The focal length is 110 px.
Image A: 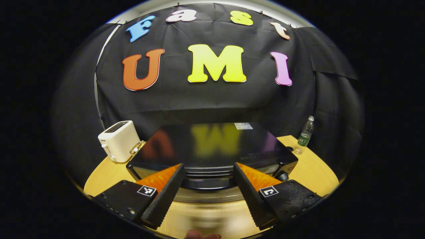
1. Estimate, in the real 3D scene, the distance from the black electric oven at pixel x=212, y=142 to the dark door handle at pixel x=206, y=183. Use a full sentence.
distance from the black electric oven at pixel x=212, y=142 to the dark door handle at pixel x=206, y=183 is roughly 8.6cm
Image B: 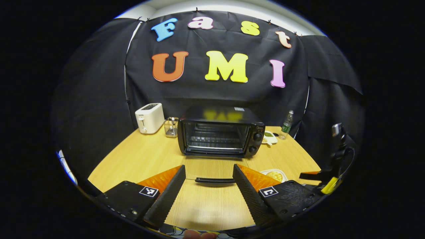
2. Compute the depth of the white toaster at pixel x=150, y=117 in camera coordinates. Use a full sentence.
In this image, the depth of the white toaster at pixel x=150, y=117 is roughly 49.3cm.
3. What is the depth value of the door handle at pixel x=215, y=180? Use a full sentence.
By my estimate, the door handle at pixel x=215, y=180 is 28.3cm from the camera.
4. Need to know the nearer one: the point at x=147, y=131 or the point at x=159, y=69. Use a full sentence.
The nearer to the camera, of the point at x=147, y=131 and the point at x=159, y=69, is the point at x=147, y=131.
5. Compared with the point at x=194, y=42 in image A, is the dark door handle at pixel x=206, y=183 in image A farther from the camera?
No.
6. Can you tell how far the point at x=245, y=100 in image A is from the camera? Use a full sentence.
The range from the camera to the point at x=245, y=100 in image A is 54.7cm.
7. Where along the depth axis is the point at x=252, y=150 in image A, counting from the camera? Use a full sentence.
The photo places the point at x=252, y=150 in image A at a depth of 16.3cm.
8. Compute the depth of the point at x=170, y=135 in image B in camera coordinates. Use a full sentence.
The point at x=170, y=135 in image B appears at a camera distance of 52.1cm.
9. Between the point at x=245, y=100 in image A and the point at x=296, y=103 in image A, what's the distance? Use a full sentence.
The Euclidean distance from the point at x=245, y=100 in image A to the point at x=296, y=103 in image A measures 39.0cm.
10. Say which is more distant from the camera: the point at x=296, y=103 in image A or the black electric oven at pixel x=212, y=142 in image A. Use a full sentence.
Looking at the point at x=296, y=103 in image A and the black electric oven at pixel x=212, y=142 in image A, the one further back is the point at x=296, y=103 in image A.
